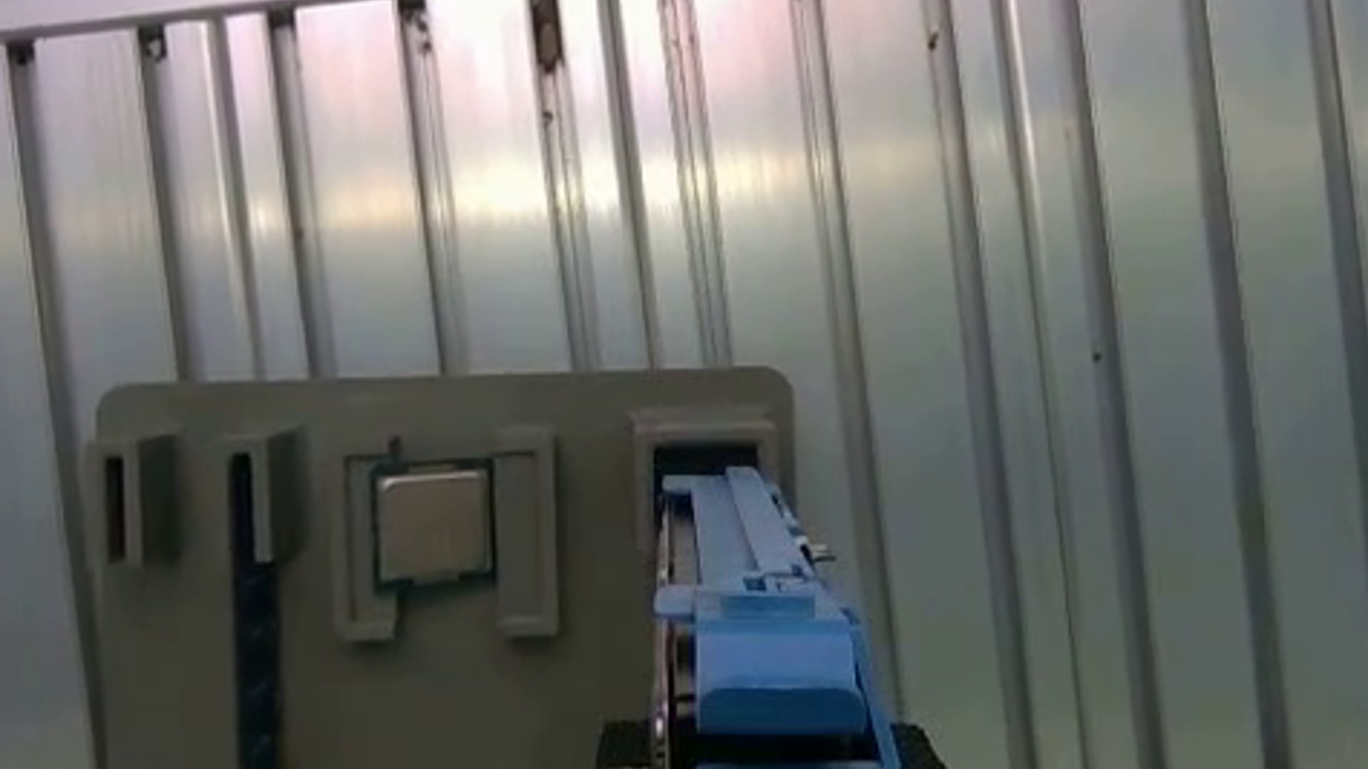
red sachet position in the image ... Not in frame.
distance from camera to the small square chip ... 0.33 m.
